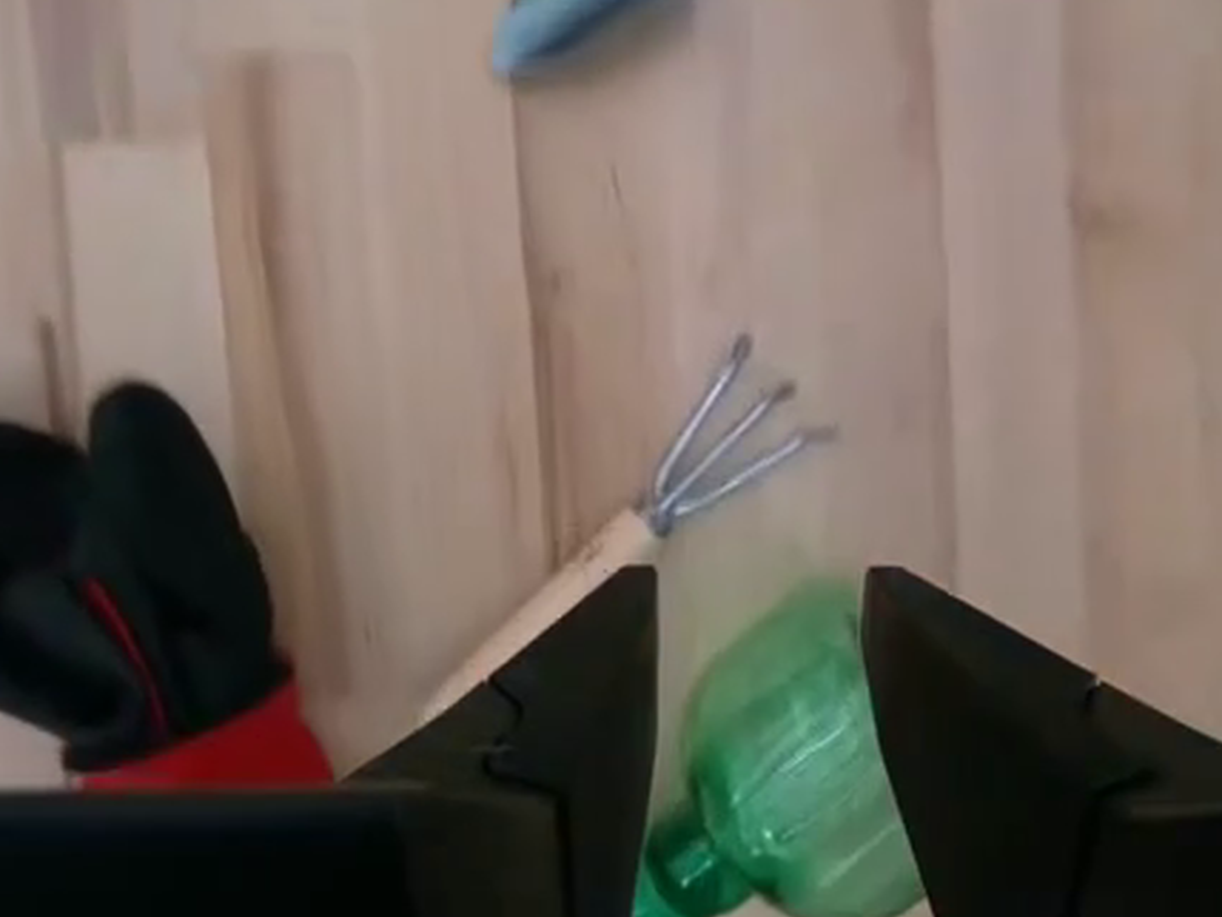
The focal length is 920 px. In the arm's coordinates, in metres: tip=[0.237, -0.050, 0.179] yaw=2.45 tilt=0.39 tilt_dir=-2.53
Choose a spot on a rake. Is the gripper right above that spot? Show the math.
Rake: pixel (705, 462)
Going straight down, the gripper lands at: (656, 530)
Error right in the picture ≈ 0.017 m
Error up in the picture ≈ 0.022 m
Picture right, in the arm's axes = (cos(yaw), sin(yaw)) = (cos(2.45), sin(2.45)) = (-0.770, 0.638)
Picture up, in the arm's axes = (-sin(yaw), cos(yaw)) = (-0.638, -0.770)
Move = error right * picture right + error up * picture up = 0.017 * (-0.770, 0.638) + 0.022 * (-0.638, -0.770) = (-0.027, -0.006) m
Goal = tip + move = (0.237, -0.050) + (-0.027, -0.006) = (0.210, -0.056) m
Distance to move = sqrt((-0.027)^2 + (-0.006)^2) = 0.028 m
Lined up (within 0.02 m)? 0.028 >= 0.02, so no
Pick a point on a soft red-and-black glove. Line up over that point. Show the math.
Soft red-and-black glove: pixel (24, 576)
Going straight down, the gripper lands at: (656, 530)
Error right in the picture ≈ -0.164 m
Error up in the picture ≈ -0.007 m
Picture right, in the arm's axes = (cos(yaw), sin(yaw)) = (cos(2.45), sin(2.45)) = (-0.770, 0.638)
Picture up, in the arm's axes = (-sin(yaw), cos(yaw)) = (-0.638, -0.770)
Move = error right * picture right + error up * picture up = -0.164 * (-0.770, 0.638) + (-0.007) * (-0.638, -0.770) = (0.131, -0.099) m
Goal = tip + move = (0.237, -0.050) + (0.131, -0.099) = (0.368, -0.149) m
Distance to move = sqrt(0.131^2 + (-0.099)^2) = 0.164 m
Already lined up (within 0.02 m)? 0.164 >= 0.02, so no
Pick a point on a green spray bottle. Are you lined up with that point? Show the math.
Green spray bottle: pixel (787, 773)
Going straight down, the gripper lands at: (656, 530)
Error right in the picture ≈ 0.030 m
Error up in the picture ≈ -0.060 m
Picture right, in the arm's axes = (cos(yaw), sin(yaw)) = (cos(2.45), sin(2.45)) = (-0.770, 0.638)
Picture up, in the arm's axes = (-sin(yaw), cos(yaw)) = (-0.638, -0.770)
Move = error right * picture right + error up * picture up = 0.030 * (-0.770, 0.638) + (-0.060) * (-0.638, -0.770) = (0.015, 0.065) m
Goal = tip + move = (0.237, -0.050) + (0.015, 0.065) = (0.252, 0.015) m
Distance to move = sqrt(0.015^2 + 0.065^2) = 0.067 m
Lined up (within 0.02 m)? 0.067 >= 0.02, so no
